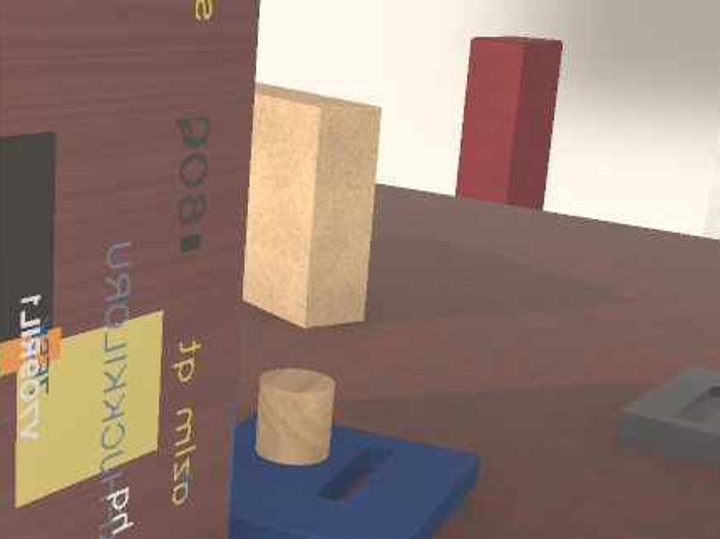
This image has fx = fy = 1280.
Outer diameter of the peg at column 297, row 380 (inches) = 1.2 inches
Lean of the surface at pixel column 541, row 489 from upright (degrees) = 90°
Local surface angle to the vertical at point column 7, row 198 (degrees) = 0°
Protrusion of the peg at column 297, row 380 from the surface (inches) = 1.2 inches
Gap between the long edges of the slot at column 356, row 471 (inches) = 0.5 inches
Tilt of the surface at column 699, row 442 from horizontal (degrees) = 90°
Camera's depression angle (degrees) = 13°
